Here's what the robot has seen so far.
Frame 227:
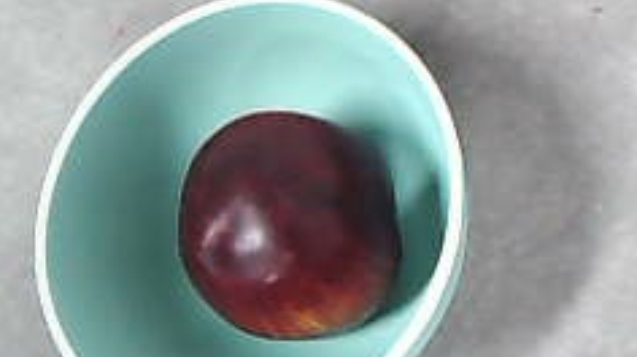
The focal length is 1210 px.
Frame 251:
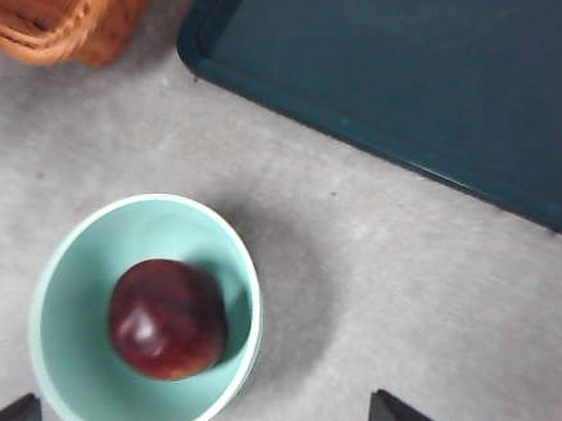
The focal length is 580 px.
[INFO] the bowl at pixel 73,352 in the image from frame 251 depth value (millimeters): 300
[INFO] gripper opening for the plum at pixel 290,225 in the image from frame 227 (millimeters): 58
